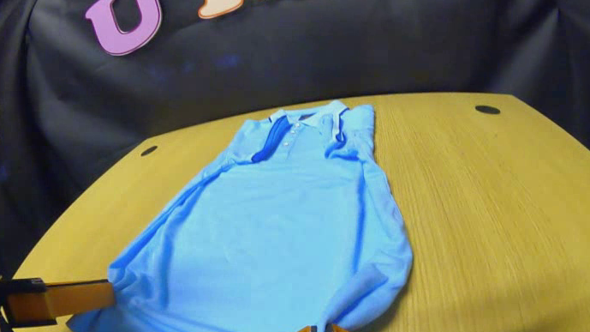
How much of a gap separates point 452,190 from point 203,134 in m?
0.562

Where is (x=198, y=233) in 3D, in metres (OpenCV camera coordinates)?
(-0.113, 0.084, 0.292)

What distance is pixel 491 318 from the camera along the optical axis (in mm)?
128

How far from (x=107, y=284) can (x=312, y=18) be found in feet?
2.187

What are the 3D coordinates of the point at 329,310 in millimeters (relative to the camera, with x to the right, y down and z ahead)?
(20, 98, 143)

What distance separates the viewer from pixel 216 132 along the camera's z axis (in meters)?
0.632

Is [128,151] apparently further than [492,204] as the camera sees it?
Yes

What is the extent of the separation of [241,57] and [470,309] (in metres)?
0.698

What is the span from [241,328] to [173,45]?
73.7cm

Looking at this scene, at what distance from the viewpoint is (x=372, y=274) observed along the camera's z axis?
17.3cm

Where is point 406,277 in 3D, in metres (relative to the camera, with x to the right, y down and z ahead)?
(0.083, 0.092, 0.176)

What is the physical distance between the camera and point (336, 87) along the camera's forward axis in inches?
25.53

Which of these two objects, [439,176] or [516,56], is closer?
[439,176]

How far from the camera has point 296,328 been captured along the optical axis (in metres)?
0.165

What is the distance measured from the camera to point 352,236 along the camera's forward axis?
235mm

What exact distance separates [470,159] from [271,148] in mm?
303

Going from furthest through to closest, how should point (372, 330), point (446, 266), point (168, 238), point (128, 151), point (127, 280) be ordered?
point (128, 151), point (168, 238), point (127, 280), point (446, 266), point (372, 330)

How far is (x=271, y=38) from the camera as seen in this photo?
1.948 feet

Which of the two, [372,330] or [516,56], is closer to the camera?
[372,330]

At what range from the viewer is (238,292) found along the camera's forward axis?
0.207 m

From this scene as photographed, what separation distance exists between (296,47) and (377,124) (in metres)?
0.309

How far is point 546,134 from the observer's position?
1.075 feet

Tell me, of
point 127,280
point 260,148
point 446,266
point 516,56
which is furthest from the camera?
point 516,56
